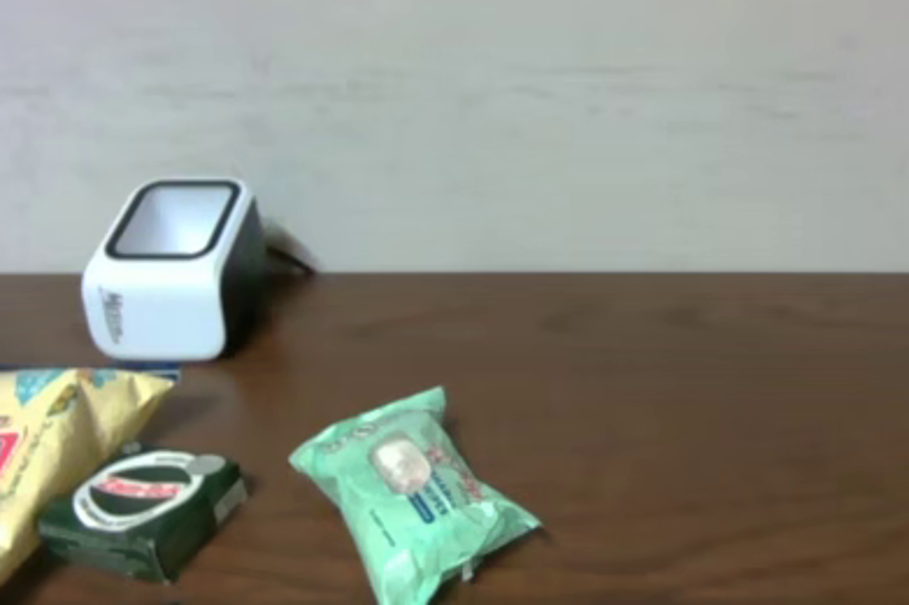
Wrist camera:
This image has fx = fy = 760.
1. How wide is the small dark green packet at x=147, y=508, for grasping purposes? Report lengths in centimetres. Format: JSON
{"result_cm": 7}
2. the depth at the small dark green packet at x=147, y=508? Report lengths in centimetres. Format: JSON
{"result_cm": 33}
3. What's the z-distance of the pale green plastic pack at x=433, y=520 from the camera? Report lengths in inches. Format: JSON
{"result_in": 12}
